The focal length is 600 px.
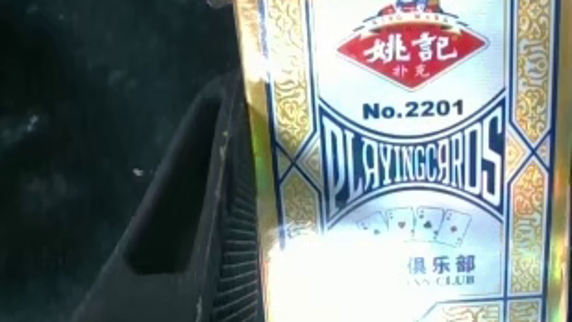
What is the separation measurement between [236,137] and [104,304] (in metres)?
0.04

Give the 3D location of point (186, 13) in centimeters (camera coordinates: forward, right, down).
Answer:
(12.1, -2.0, -3.0)

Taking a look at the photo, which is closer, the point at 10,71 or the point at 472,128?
the point at 472,128

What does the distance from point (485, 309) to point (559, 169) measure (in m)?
0.03

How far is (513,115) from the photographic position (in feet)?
0.35

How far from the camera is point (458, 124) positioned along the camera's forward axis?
0.359 ft

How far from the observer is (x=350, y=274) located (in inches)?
4.86

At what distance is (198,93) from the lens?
0.415 feet

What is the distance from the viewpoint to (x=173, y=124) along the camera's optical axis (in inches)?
5.11

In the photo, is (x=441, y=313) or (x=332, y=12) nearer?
(x=332, y=12)

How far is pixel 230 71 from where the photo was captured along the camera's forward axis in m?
0.12

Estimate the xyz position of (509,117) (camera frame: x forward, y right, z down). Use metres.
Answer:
(0.108, 0.042, -0.008)

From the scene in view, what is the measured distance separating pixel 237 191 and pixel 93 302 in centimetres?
3.0

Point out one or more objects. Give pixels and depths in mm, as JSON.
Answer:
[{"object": "card box", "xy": [410, 106], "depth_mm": 109}]

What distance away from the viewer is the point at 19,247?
0.14 meters

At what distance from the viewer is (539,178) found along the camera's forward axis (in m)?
0.11

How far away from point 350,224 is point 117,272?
4.8cm
